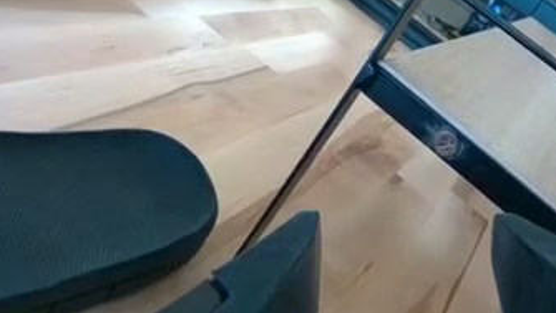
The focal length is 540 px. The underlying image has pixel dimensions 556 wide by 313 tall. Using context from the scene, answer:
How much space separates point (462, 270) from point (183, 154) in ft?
0.604

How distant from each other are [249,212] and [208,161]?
40mm

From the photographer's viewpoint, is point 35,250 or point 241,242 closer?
point 35,250

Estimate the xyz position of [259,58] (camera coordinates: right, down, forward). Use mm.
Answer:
(-13, -76, 422)

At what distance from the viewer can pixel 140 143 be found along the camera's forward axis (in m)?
0.260

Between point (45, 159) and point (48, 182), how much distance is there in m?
0.013

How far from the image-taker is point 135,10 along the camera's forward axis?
1.305 feet

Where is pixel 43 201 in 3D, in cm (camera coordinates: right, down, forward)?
(-8.6, 1.7, 21.7)

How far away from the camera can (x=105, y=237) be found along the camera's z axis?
0.710 ft

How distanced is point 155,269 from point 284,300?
0.163 metres

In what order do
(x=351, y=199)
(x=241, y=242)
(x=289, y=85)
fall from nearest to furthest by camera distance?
(x=241, y=242), (x=351, y=199), (x=289, y=85)

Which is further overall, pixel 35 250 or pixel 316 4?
pixel 316 4

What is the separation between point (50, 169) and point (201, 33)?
8.23 inches

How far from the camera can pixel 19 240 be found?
0.201 m

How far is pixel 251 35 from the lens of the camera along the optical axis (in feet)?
1.453

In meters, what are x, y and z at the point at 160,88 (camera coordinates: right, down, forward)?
(-0.070, -0.042, 0.342)

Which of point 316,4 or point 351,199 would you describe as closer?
point 351,199

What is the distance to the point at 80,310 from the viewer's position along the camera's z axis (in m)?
0.216

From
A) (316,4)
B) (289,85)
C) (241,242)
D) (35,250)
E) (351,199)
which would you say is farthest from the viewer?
(316,4)

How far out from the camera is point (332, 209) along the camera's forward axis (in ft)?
1.058

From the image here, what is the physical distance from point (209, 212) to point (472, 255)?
0.189m

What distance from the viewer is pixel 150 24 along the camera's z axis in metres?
0.392

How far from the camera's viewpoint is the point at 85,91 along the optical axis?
31.3cm
